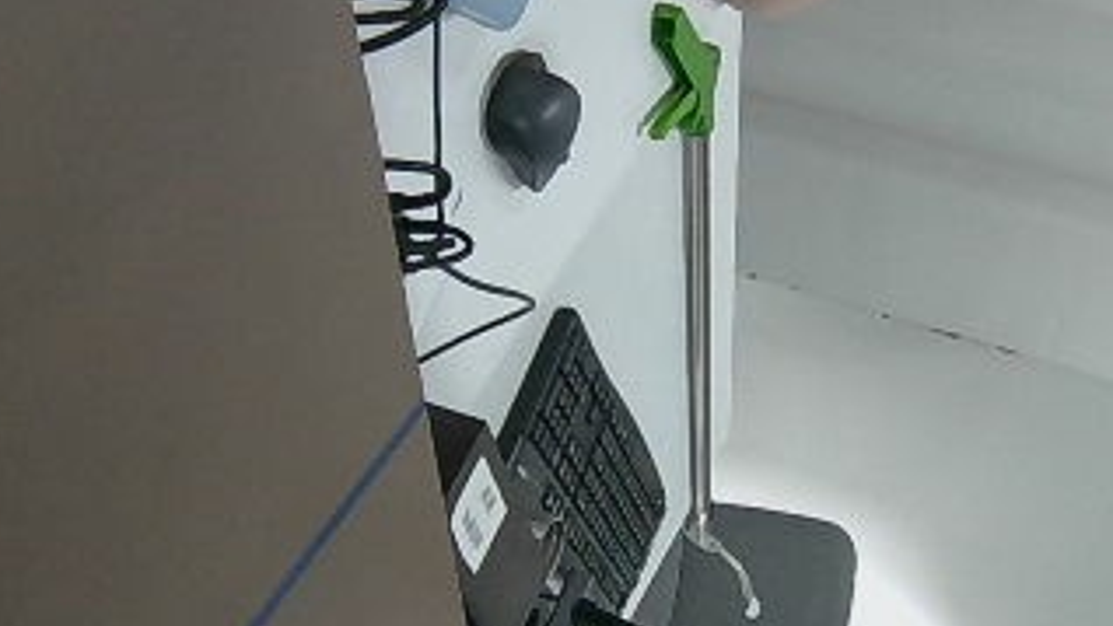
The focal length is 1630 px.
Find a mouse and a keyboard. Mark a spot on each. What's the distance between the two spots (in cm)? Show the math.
Mouse: at (530, 113), depth: about 100.8 cm
Keyboard: at (568, 438), depth: about 127.2 cm
Offset in the image plane: about 20.2 cm
Depth offset = 127.2 - 100.8 = 26.4 cm
Total distance = sqrt(offset in the image plane^2 + depth offset^2) = sqrt(20.2^2 + 26.4^2) = 33.2 cm
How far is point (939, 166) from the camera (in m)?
2.60
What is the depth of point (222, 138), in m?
0.57
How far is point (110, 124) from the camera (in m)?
0.51
